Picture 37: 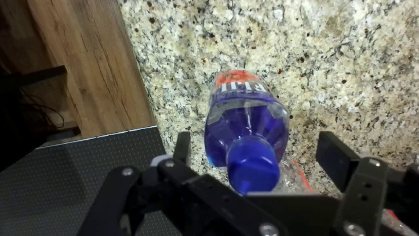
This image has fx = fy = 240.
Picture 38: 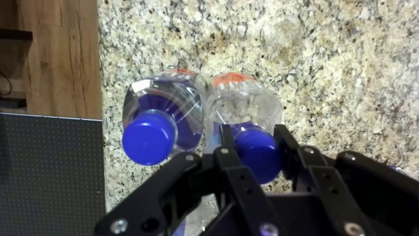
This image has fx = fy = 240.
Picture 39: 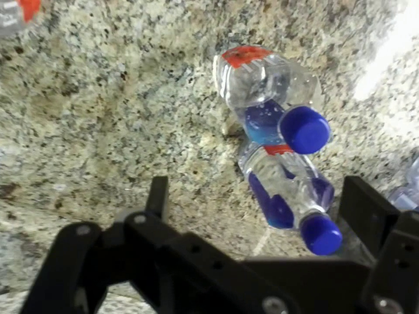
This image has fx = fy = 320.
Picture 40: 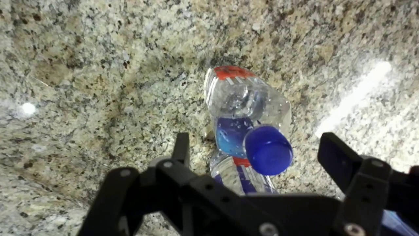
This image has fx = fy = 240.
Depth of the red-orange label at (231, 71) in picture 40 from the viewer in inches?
approximately 10 in
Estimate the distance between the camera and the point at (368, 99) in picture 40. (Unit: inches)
approximately 14 in
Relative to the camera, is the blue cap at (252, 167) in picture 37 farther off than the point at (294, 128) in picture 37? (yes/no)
no
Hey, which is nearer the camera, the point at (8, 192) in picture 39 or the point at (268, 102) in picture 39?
the point at (268, 102) in picture 39
